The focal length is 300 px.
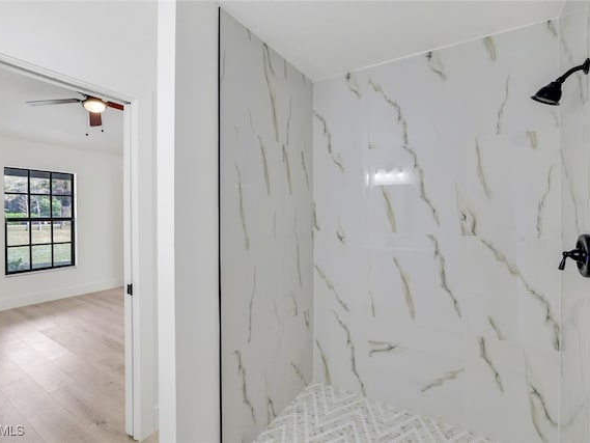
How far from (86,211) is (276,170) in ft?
17.0

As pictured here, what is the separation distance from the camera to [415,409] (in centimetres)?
186

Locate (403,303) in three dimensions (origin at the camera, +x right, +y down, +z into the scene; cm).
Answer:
(68, 51, 189)

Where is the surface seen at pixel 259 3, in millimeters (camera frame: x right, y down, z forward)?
(-169, -1028, 1400)

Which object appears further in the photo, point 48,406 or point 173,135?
point 48,406

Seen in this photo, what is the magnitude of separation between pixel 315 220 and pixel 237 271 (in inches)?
34.1

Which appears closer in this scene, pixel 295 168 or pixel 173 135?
pixel 173 135

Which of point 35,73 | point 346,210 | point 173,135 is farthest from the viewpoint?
point 346,210

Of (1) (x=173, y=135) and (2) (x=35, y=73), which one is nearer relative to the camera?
(1) (x=173, y=135)

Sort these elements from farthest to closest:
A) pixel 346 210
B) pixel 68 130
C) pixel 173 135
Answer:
1. pixel 68 130
2. pixel 346 210
3. pixel 173 135

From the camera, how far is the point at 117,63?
176 centimetres

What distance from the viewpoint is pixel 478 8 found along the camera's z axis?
4.79ft

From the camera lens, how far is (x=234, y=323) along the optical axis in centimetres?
149

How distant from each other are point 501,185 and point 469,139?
305mm

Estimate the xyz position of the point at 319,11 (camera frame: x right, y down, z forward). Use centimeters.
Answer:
(12, -103, 147)

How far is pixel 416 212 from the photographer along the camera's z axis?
1860mm

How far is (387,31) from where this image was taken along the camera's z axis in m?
1.63

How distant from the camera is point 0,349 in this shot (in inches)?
121

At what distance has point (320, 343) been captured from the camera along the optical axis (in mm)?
2178

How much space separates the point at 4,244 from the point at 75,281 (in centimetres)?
118

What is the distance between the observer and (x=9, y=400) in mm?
2182

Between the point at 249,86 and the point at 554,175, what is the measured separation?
1.64 m

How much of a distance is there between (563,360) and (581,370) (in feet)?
0.99
